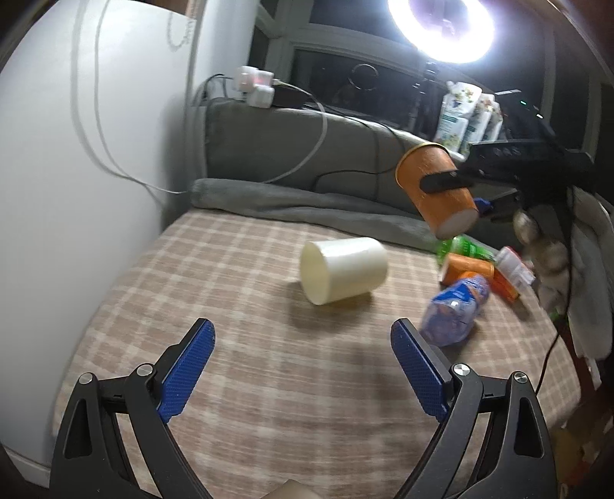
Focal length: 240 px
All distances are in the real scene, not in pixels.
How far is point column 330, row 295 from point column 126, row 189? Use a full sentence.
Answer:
A string stretched from point column 330, row 295 to point column 126, row 189 would measure 34.0 cm.
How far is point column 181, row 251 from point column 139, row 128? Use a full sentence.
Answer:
A string stretched from point column 181, row 251 to point column 139, row 128 would measure 21.4 cm.
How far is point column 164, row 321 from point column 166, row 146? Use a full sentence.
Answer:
A string stretched from point column 164, row 321 to point column 166, row 146 would measure 32.5 cm.
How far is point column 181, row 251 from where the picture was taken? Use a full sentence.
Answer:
The distance between the lens and point column 181, row 251 is 31.4 cm.
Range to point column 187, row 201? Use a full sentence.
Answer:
The camera depth at point column 187, row 201 is 48.5 cm.
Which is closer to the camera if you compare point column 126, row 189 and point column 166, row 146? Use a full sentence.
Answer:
In the depth comparison of point column 126, row 189 and point column 166, row 146, the closer one is point column 126, row 189.
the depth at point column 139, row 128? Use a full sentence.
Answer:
The image puts point column 139, row 128 at a depth of 26.5 cm.
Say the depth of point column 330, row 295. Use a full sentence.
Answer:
The depth of point column 330, row 295 is 25.0 cm.
